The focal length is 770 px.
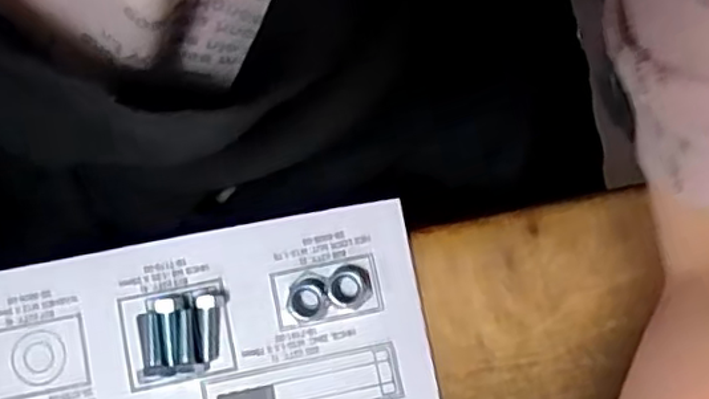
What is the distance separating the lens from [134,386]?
35.2 cm

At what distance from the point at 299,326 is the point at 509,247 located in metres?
0.11

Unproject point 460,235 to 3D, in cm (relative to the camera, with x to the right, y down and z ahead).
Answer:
(5.1, 1.7, 37.2)

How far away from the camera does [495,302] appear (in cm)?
36.6

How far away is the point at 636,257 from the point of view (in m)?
0.37

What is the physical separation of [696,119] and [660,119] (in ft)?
0.04

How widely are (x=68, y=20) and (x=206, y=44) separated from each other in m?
0.04

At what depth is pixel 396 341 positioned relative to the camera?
1.177 ft

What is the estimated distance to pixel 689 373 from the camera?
8.32 inches

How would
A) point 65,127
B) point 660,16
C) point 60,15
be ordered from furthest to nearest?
point 65,127 > point 60,15 > point 660,16

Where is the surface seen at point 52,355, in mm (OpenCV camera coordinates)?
(-139, 72, 355)

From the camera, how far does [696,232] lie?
0.680 ft

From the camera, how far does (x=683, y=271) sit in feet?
0.73

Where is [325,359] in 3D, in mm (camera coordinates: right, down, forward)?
(-13, 74, 357)

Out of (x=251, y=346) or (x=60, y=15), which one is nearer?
(x=60, y=15)

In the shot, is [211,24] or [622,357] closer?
[211,24]

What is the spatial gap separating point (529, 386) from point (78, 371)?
20.7 cm

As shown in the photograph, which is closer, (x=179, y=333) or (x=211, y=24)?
(x=211, y=24)

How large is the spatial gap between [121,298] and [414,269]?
138 mm

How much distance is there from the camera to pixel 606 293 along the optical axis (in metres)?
0.37

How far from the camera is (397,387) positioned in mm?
355

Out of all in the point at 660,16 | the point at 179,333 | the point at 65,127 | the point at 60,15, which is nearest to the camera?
the point at 660,16

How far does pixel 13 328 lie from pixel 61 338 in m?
0.02
